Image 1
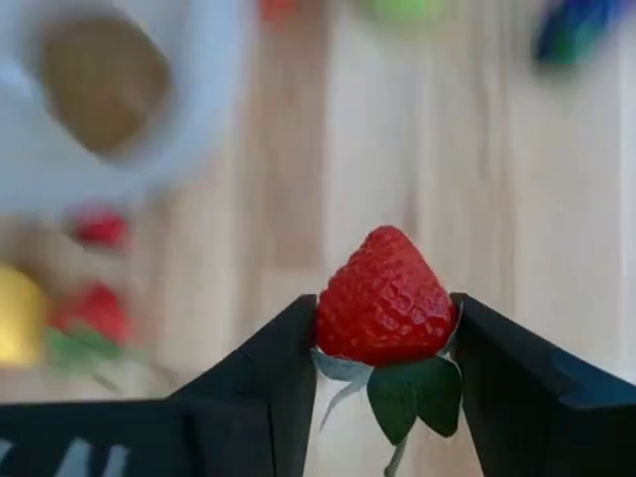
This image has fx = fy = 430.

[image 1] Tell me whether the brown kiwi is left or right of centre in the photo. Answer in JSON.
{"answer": "left"}
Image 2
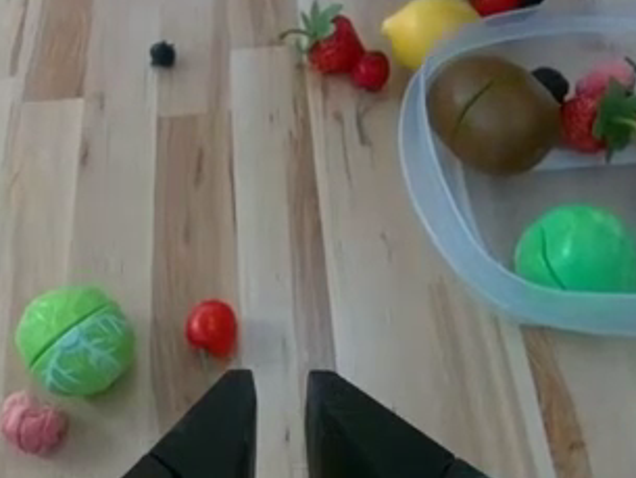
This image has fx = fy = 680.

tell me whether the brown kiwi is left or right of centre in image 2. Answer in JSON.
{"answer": "right"}
